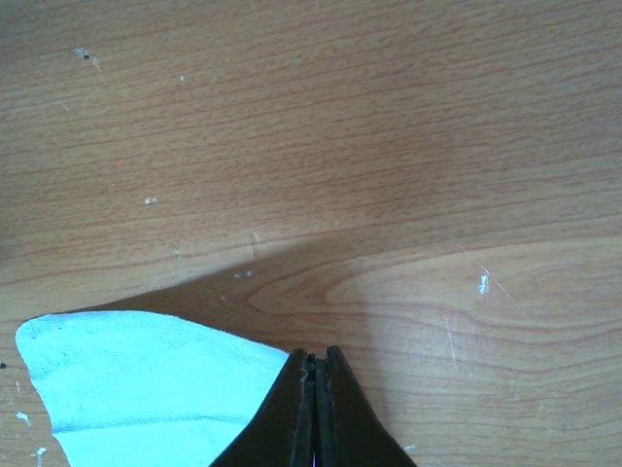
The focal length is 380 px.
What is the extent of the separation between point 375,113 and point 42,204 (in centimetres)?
11.4

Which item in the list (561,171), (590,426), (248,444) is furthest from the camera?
(590,426)

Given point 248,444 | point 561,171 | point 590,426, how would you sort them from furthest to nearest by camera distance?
point 590,426 → point 561,171 → point 248,444

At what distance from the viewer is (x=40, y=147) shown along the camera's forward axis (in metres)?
0.122

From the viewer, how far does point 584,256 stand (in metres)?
0.115

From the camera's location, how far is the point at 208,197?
12.1cm

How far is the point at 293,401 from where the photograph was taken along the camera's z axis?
0.216 feet

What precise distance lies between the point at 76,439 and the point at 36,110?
128 mm

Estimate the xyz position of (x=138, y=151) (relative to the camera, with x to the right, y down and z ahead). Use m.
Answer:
(-0.054, -0.025, 0.119)

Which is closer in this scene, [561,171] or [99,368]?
[561,171]

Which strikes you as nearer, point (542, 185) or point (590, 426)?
point (542, 185)

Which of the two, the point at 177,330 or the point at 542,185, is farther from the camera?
the point at 177,330

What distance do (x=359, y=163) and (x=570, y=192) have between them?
0.062 metres

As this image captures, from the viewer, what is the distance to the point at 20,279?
0.137m

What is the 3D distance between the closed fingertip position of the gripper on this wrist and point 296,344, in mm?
38

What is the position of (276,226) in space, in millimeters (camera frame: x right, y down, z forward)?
(-11, -2, 122)

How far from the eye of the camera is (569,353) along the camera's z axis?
12.4cm

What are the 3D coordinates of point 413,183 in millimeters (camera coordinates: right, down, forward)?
(31, -14, 114)

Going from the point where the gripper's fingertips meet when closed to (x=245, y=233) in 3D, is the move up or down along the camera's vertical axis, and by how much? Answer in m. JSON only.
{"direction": "up", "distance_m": 0.032}

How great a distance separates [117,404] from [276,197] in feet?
0.343

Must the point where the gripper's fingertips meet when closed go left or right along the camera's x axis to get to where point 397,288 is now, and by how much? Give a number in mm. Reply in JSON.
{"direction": "right", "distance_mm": 26}

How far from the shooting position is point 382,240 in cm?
11.9

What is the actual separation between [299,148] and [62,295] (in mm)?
102

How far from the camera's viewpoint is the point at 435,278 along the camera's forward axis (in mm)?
121

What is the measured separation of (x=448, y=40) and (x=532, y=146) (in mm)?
38

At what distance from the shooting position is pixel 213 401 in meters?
0.140

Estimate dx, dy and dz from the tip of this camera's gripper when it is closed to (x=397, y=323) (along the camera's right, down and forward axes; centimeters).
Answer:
(2.7, -0.2, 3.1)
